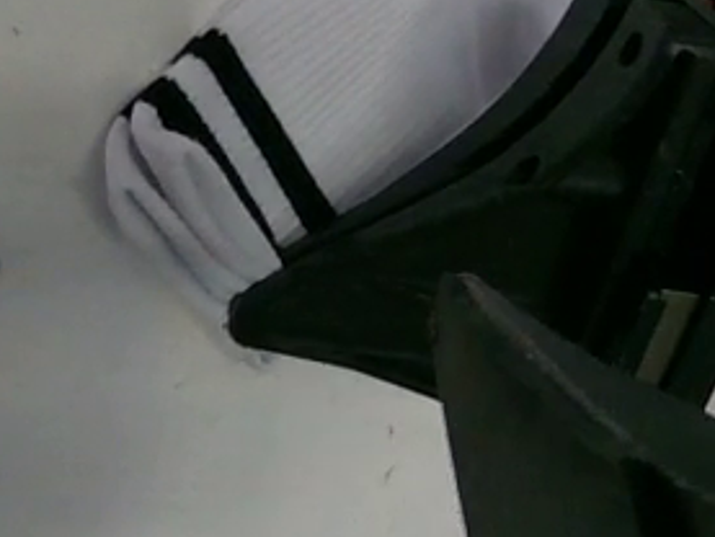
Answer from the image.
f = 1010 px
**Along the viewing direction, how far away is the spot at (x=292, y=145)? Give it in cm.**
25.4 centimeters from the camera.

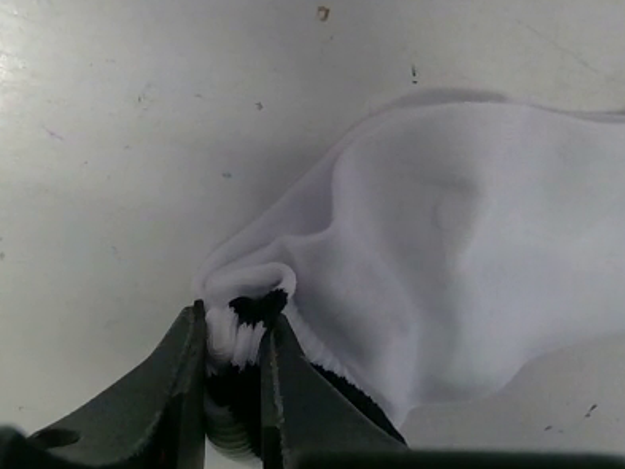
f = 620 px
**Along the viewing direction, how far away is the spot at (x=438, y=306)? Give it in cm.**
17.0 centimeters from the camera.

